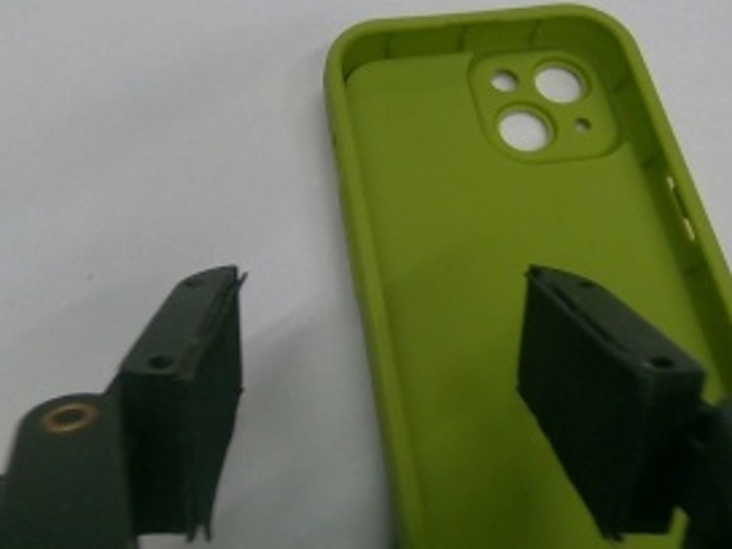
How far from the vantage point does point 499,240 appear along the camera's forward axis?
0.134 meters

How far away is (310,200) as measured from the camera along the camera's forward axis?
5.37 inches

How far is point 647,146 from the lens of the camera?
0.471 ft

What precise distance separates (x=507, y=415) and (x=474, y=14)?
9.7cm

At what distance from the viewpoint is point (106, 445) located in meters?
0.057

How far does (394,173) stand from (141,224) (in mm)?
60

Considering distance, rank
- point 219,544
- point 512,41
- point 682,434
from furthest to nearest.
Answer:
1. point 512,41
2. point 219,544
3. point 682,434

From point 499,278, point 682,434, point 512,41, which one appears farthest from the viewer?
point 512,41

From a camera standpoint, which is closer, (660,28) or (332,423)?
(332,423)

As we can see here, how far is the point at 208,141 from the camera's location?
0.460 feet

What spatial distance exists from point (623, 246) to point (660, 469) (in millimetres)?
77

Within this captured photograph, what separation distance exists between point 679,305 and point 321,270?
0.259 ft

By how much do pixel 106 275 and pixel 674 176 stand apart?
0.129 meters

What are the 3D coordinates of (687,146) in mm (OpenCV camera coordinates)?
(80, -32, 152)

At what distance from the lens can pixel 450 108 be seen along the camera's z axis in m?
0.146

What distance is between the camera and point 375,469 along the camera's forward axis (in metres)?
0.115

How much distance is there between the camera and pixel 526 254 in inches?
5.26

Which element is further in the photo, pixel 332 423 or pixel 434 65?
pixel 434 65

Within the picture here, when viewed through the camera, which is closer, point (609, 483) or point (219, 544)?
point (609, 483)

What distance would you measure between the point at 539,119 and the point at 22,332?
0.131 meters

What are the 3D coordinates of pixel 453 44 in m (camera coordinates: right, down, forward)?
(0.022, -0.059, 0.151)

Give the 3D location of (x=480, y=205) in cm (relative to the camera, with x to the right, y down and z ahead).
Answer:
(2.6, -1.6, 13.7)

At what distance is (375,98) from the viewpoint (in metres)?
0.145
